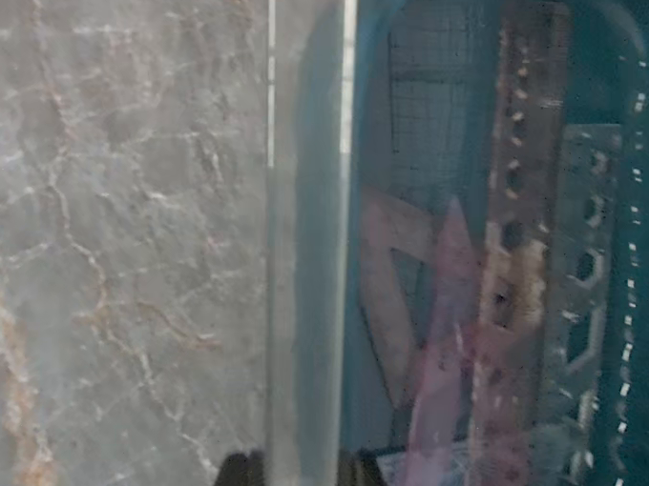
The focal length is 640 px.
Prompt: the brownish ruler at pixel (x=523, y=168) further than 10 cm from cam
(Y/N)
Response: Y

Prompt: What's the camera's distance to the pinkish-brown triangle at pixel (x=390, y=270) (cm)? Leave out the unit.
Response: 22

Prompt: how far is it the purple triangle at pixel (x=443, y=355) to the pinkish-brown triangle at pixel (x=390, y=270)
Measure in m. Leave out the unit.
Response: 0.04

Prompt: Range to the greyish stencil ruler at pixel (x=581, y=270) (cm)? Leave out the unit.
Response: 25

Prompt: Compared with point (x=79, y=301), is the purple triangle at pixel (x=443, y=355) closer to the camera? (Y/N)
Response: N

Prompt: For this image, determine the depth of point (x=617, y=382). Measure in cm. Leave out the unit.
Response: 26

